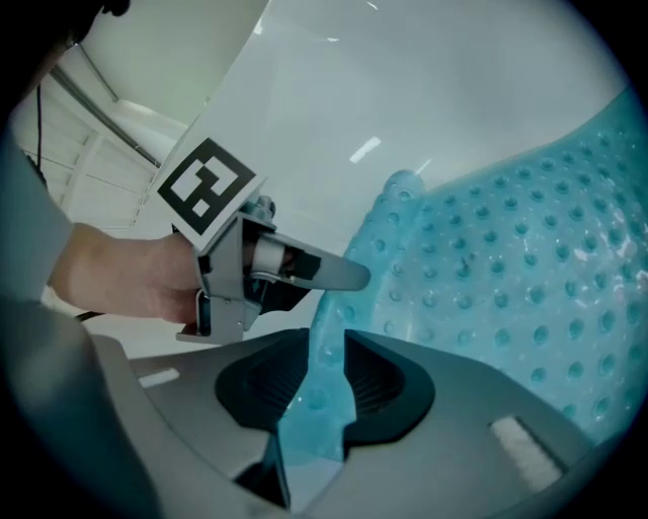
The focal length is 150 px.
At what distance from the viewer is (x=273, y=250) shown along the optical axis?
0.122 meters

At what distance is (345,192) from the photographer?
30.5 cm

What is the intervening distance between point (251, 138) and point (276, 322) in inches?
16.70

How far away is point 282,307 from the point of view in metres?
0.177

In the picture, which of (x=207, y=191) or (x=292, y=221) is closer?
(x=207, y=191)

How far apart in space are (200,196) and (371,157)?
29.7 cm

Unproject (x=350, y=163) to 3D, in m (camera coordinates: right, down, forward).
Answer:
(0.048, -0.191, 0.286)

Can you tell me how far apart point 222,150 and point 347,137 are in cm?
26.0

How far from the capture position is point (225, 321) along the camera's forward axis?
0.394 ft

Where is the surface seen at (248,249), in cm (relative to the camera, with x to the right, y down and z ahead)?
(-6.6, -0.5, 11.9)

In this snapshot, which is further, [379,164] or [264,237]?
[379,164]

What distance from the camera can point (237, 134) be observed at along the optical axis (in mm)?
275

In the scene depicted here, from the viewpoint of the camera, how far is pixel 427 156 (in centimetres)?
22.0

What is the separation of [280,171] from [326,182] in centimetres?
10.9

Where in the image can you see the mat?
(527, 273)

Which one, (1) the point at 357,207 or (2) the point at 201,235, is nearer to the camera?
(2) the point at 201,235

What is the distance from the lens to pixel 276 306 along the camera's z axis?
17.3 centimetres

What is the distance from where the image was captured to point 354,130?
0.252 m
